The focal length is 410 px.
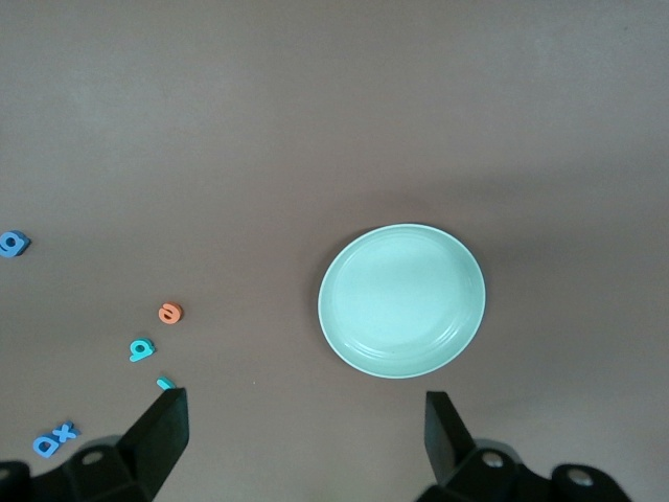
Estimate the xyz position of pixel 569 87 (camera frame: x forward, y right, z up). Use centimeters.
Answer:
(43.5, 25.2, 18.0)

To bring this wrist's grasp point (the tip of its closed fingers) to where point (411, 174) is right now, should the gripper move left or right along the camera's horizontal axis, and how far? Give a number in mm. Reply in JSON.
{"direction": "right", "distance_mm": 95}

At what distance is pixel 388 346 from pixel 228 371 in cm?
20.9

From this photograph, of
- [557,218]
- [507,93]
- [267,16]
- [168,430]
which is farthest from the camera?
[557,218]

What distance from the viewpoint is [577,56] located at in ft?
1.399

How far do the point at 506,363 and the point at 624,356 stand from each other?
0.161 metres

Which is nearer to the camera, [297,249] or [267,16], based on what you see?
[267,16]

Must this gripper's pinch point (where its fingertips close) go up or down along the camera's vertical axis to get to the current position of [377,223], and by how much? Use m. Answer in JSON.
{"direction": "up", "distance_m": 0.094}

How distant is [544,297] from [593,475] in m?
0.459

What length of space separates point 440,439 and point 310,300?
377mm

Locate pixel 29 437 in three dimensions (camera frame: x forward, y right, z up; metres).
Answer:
(0.541, -0.414, -0.249)

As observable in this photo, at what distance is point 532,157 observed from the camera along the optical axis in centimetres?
45.6

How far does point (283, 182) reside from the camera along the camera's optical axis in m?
0.455

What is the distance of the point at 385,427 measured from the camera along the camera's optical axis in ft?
1.827

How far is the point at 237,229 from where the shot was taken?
46.9 centimetres

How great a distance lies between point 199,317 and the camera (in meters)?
0.500

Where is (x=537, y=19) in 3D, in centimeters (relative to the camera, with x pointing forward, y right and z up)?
(41.5, 20.8, 24.2)

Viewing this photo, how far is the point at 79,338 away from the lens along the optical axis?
1.648 ft

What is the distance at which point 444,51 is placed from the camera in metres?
0.421

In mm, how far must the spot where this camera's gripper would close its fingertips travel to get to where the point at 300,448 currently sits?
453

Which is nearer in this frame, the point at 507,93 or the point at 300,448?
the point at 507,93

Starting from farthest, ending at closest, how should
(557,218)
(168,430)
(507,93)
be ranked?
(557,218)
(507,93)
(168,430)

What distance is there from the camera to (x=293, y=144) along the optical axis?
443 millimetres

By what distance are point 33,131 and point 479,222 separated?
1.653ft

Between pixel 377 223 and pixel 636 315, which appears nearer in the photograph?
pixel 377 223

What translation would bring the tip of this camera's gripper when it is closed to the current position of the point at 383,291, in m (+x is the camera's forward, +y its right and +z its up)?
(0.330, 0.067, 0.013)

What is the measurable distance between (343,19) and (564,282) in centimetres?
40.2
